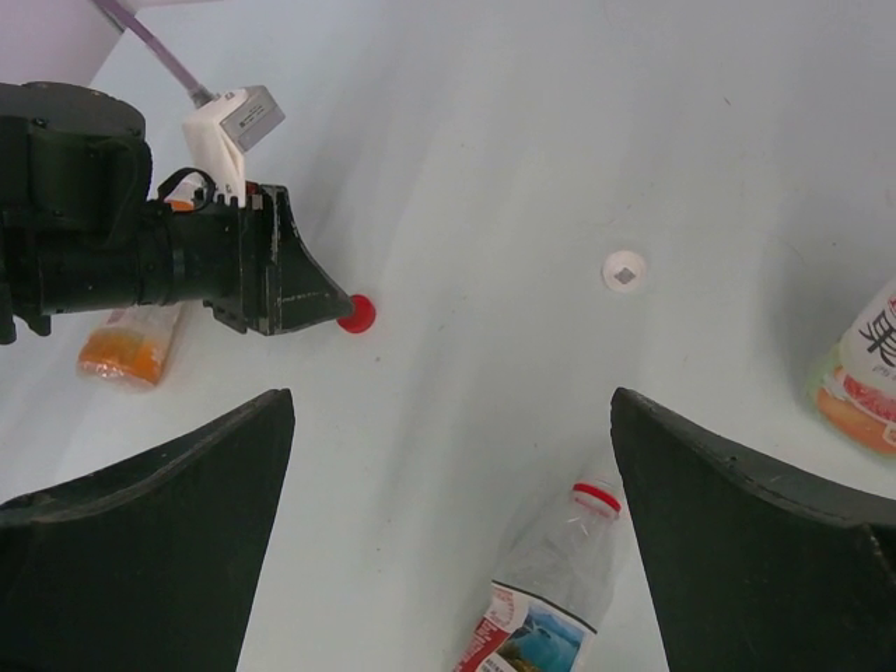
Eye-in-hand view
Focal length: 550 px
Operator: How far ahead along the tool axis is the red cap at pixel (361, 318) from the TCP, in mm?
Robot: About 219 mm
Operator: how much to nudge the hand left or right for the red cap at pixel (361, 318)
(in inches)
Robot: Left by 3 in
